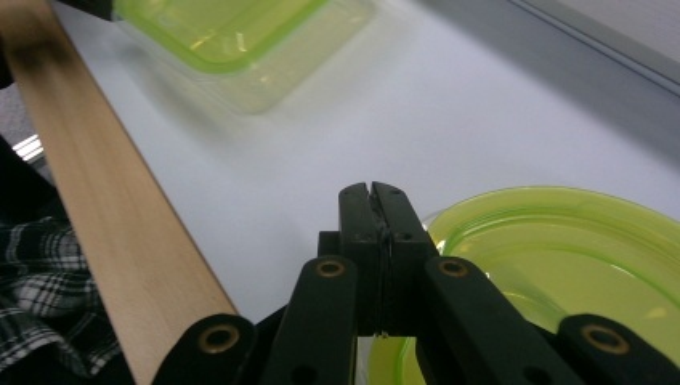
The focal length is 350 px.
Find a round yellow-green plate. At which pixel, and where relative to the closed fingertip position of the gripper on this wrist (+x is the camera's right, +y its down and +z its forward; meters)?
(554, 265), offset (0.088, 0.024, 0.043)

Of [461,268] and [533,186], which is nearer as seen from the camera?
[461,268]

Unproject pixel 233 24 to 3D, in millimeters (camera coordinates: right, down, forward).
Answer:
(-74, -119, 244)

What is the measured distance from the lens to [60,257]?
26.1 centimetres

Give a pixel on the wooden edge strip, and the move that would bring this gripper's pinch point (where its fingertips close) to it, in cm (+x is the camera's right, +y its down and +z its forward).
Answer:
(103, 199), offset (-15.1, -0.4, 9.7)

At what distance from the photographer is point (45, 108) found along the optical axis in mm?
247

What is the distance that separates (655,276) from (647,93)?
0.11 m

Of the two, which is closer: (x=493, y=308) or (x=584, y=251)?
(x=493, y=308)

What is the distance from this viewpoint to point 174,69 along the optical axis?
23.6cm

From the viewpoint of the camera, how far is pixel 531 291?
0.15 metres

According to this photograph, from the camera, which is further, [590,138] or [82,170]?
[82,170]

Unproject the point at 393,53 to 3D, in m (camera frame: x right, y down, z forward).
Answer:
(0.035, -0.089, 0.222)

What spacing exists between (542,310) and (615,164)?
0.09 metres

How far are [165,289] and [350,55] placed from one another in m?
0.17

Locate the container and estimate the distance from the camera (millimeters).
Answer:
(241, 40), 238 millimeters

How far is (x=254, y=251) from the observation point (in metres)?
0.18

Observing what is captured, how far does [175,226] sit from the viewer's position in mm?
192

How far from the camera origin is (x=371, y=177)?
7.35 inches

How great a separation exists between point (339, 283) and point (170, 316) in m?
0.14

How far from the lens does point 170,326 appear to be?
6.64 inches
